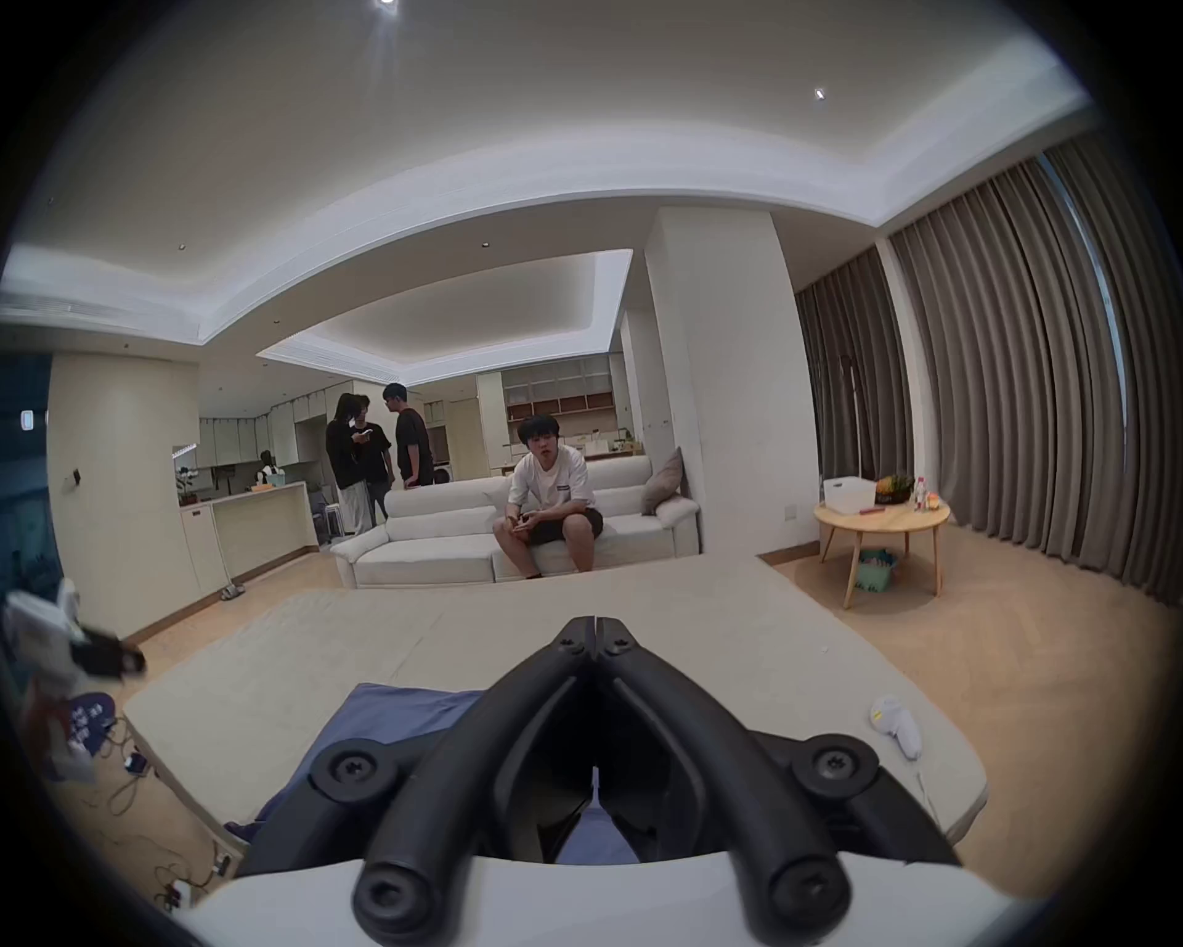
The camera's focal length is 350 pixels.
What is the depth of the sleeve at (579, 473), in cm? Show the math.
Actual size: about 27.8 cm
Opposite edges: (577, 452), (582, 500)
Size in pixels = sqrt((582 - 577)^2 + (500 - 452)^2) = 48 px
Distance = focal length * actual size / size in pixels = 350 * 27.8 / 48 = 202.7 cm
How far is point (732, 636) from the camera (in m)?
0.712
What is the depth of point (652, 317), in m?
3.828
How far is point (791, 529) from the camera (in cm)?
201.2
